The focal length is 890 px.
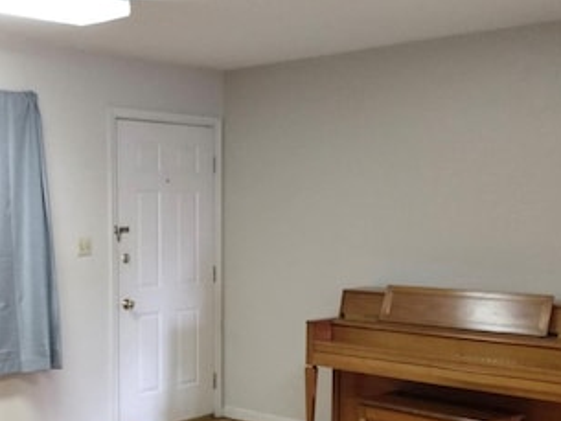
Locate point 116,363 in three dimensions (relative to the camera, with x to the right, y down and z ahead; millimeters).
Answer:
(-971, 908, 5188)

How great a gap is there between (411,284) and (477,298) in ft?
1.90

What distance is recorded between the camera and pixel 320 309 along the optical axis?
5407 millimetres

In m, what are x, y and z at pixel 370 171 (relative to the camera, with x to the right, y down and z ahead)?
(0.50, -0.21, 5.22)

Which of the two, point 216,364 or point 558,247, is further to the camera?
point 216,364

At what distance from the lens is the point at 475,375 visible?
4187 millimetres

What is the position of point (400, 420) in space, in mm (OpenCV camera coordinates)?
(573, 1012, 4335)

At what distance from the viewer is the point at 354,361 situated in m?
4.59

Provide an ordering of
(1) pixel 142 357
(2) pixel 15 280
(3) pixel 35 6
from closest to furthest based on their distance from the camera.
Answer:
(3) pixel 35 6 → (2) pixel 15 280 → (1) pixel 142 357

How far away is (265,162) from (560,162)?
5.96ft

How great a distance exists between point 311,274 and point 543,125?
1581mm

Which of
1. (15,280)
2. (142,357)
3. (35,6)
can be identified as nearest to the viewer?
(35,6)

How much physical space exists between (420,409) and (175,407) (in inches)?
73.6

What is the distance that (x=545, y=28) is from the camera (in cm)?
461

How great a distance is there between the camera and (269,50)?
5102mm

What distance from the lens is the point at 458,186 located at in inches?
193

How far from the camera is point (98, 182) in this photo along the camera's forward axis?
16.6 ft

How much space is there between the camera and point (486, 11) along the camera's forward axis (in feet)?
14.1

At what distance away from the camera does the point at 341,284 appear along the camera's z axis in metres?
5.32

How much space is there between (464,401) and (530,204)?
1.03 metres

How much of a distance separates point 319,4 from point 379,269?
173 cm

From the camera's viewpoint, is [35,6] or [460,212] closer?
[35,6]
